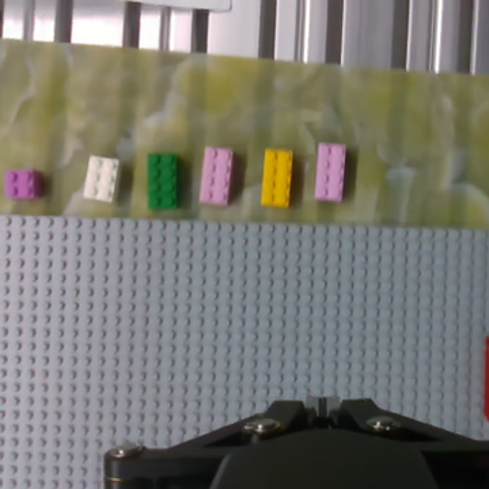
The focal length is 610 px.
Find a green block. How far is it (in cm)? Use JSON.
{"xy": [160, 160], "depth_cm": 35.3}
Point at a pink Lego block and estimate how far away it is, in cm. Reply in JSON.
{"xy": [333, 151], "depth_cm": 35.8}
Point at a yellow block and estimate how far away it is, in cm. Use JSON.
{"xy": [279, 156], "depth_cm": 35.7}
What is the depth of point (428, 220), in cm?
37.0
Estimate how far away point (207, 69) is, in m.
0.365
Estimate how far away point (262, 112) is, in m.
0.366
